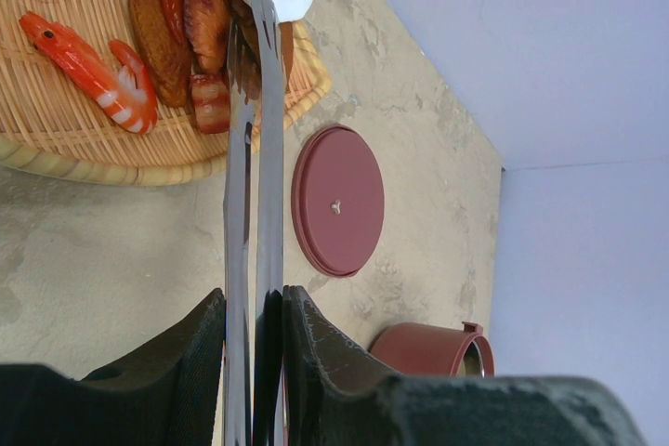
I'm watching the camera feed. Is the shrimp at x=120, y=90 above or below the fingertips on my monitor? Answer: The shrimp at x=120, y=90 appears above the fingertips in the image.
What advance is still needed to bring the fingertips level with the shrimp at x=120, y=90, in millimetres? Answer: That'd be 101 mm.
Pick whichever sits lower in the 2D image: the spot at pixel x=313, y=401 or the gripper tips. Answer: The spot at pixel x=313, y=401 is lower in the 2D image.
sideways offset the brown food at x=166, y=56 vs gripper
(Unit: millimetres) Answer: 57 mm left to line up with the brown food at x=166, y=56.
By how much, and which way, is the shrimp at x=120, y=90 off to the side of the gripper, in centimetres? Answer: From here, 7.2 cm left.
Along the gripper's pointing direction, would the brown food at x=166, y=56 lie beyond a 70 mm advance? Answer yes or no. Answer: yes
